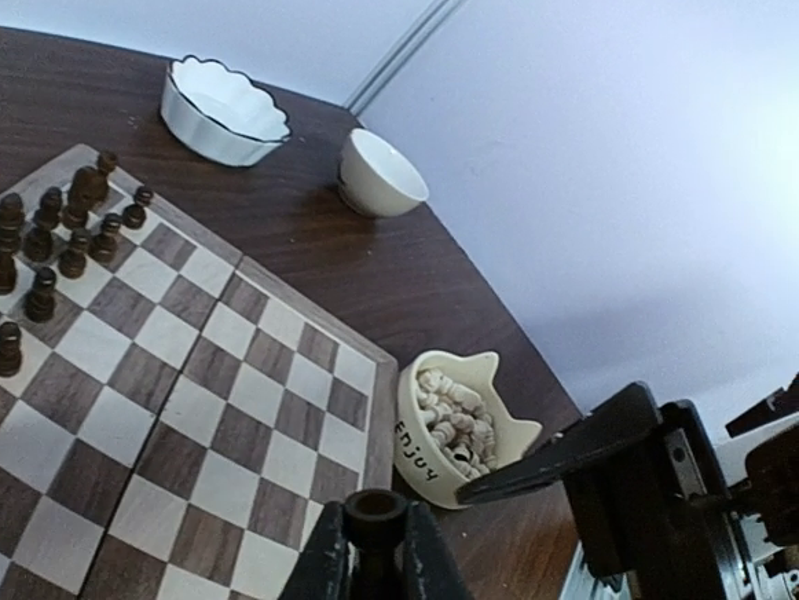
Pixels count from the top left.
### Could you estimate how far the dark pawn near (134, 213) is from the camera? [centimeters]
25.1

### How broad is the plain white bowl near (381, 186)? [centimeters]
10.2

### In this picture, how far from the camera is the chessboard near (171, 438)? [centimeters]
19.3

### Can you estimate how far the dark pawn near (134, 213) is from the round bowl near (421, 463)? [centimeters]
24.6

